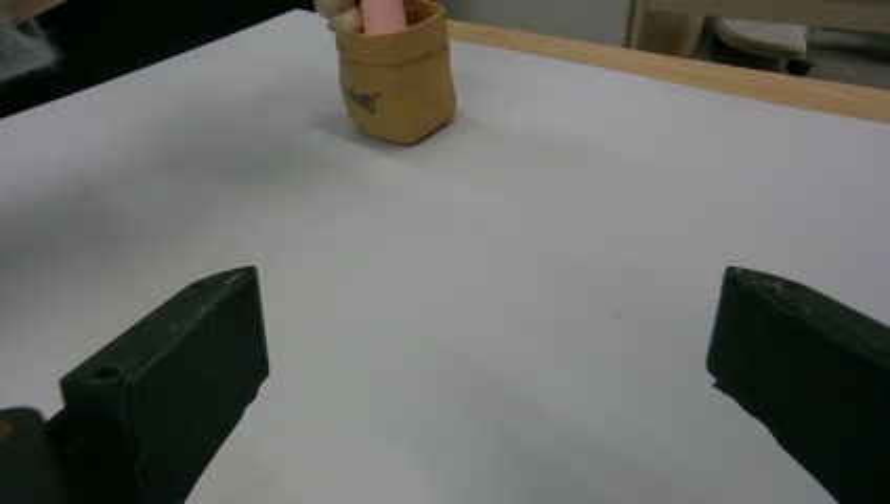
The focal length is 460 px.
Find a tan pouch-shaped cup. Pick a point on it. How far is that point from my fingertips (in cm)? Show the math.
Where the fingertips would meet: pixel (480, 278), depth ≈ 11.2 cm
Tan pouch-shaped cup: pixel (397, 85), depth ≈ 29.1 cm
Ahead = object depth − fingertip depth = 29.1 − 11.2 = 17.9 cm
Right of the fingertips ≈ -3.8 cm
Down from the fingertips ≈ -11.3 cm
Total distance = √(ahead² + right² + down²) = √(17.9² + (-3.8)² + (-11.3)²) = 21.5 cm
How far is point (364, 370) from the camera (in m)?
0.191
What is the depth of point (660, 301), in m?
0.198
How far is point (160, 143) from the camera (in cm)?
37.4
